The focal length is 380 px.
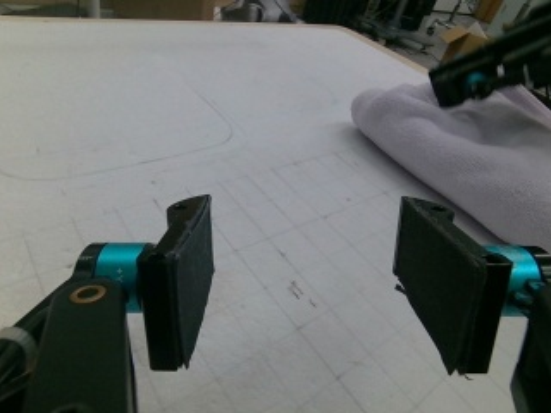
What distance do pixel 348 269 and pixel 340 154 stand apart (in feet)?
0.366

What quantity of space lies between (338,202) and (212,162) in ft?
0.264

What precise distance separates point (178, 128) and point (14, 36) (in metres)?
0.175

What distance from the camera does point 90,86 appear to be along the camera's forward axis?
262mm

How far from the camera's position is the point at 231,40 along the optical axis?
40.9 centimetres

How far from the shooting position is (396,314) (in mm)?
173

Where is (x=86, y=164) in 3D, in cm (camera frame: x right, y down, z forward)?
(-10.2, -2.3, 20.0)

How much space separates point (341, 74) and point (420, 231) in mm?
349

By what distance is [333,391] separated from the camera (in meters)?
0.138

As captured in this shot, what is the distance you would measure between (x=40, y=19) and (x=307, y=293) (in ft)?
1.145

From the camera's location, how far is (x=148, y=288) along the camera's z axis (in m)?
0.073

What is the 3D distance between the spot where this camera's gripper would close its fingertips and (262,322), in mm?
58

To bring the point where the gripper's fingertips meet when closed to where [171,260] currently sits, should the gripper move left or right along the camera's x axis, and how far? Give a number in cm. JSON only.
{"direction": "left", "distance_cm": 2.8}

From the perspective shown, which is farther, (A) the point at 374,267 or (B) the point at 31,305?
(A) the point at 374,267

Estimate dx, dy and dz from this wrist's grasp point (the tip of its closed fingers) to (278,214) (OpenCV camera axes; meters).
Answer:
(-0.006, -0.003, 0.093)

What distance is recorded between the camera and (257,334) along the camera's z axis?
149 millimetres

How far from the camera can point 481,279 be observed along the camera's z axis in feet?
0.224

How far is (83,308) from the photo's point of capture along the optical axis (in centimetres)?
6.4

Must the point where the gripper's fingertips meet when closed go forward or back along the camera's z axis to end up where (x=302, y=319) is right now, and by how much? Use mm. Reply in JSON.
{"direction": "forward", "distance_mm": 45}

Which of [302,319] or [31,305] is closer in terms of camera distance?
[31,305]

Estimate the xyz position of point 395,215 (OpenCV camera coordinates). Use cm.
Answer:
(7.4, 0.6, 23.1)

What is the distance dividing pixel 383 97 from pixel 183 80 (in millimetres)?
159

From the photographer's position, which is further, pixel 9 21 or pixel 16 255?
pixel 9 21

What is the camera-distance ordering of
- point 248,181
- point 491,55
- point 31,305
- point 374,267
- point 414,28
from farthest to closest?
point 414,28, point 491,55, point 248,181, point 374,267, point 31,305

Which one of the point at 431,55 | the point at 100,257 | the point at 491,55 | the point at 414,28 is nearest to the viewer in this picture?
the point at 100,257

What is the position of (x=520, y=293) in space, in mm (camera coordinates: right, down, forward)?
(48, 17, 73)

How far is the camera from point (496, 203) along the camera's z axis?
0.738 ft
